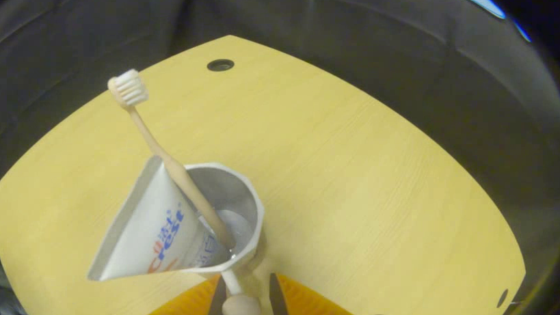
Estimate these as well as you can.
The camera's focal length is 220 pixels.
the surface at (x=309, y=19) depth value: 45.9 cm
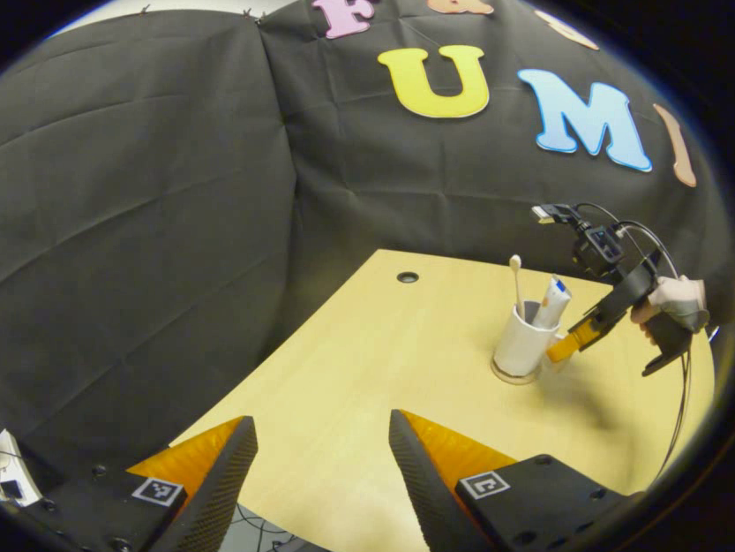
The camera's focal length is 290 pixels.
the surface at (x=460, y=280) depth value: 73.1 cm
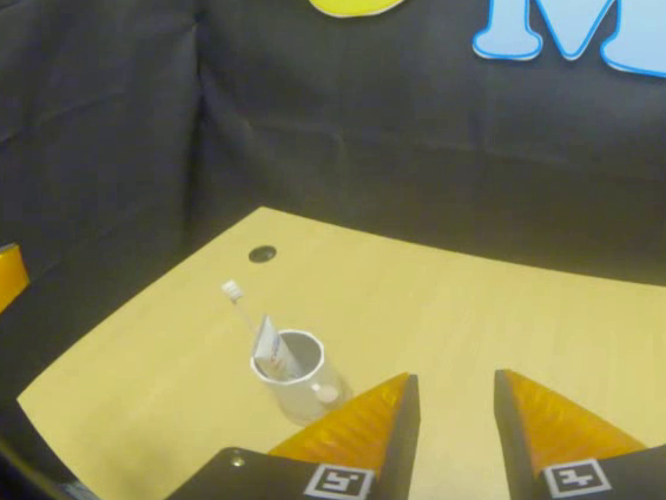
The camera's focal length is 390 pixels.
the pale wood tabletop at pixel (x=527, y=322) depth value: 49.8 cm
